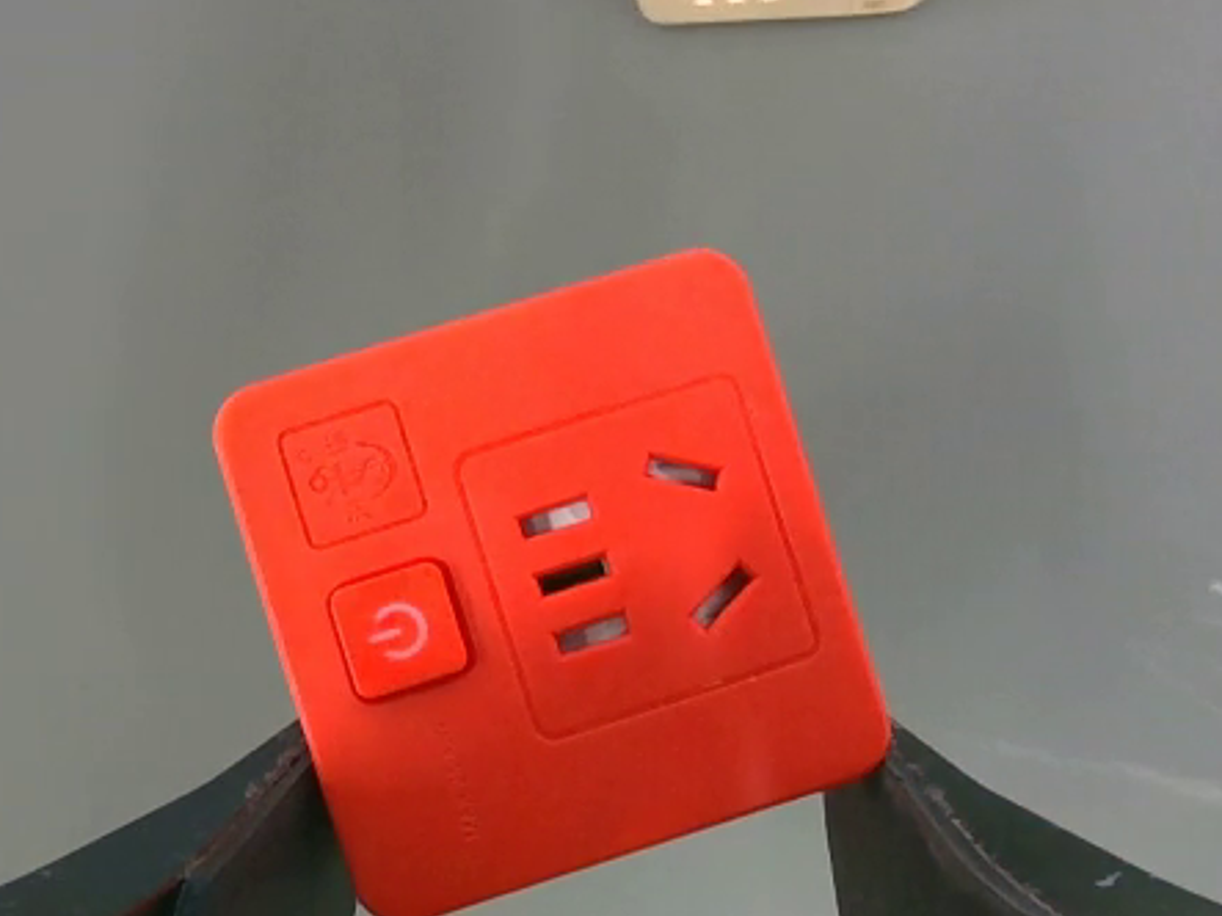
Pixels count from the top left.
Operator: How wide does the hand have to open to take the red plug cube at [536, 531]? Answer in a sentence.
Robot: I'd say 0.06 meters.
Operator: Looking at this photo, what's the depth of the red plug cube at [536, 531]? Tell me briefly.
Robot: 0.11 meters.
